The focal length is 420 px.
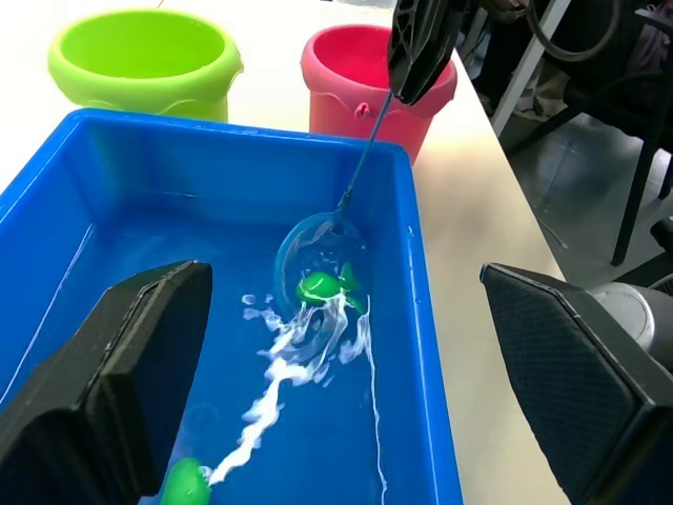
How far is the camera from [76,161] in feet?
0.705

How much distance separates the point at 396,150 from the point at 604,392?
0.646 ft

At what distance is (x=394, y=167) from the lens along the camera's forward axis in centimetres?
22.9

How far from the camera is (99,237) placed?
235mm

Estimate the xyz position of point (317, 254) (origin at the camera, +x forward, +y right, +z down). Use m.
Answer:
(0.246, -0.011, 0.001)

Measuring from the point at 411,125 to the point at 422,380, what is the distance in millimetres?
170

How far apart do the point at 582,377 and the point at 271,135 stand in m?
0.207

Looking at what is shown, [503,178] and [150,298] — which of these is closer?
[150,298]

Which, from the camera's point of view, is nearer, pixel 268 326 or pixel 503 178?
pixel 268 326

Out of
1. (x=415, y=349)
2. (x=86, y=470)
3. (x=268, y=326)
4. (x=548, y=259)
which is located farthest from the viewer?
(x=548, y=259)

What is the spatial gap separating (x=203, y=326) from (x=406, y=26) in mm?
163

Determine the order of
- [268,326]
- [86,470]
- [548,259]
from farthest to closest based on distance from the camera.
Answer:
[548,259]
[268,326]
[86,470]

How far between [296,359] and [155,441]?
0.147m

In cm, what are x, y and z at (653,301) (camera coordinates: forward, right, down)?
(34.2, 26.9, 4.2)

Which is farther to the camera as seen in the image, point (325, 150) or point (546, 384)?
point (325, 150)

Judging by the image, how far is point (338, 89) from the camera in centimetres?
23.8

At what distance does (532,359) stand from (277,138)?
0.635 feet

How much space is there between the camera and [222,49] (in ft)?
0.973

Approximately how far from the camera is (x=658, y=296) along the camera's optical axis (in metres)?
0.347

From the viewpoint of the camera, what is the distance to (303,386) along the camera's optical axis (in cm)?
20.1

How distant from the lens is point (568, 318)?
0.067m

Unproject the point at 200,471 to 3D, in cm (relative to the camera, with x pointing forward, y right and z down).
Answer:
(17.1, -5.6, 9.2)

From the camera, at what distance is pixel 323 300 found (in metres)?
0.223
